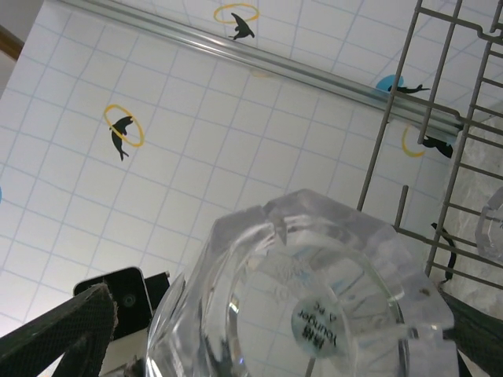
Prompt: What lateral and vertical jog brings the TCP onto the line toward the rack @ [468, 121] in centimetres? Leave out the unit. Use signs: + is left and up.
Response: [-19.7, 0.5]

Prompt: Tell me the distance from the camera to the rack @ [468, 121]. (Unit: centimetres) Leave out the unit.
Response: 28.6

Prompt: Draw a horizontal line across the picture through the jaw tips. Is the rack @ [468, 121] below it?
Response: no

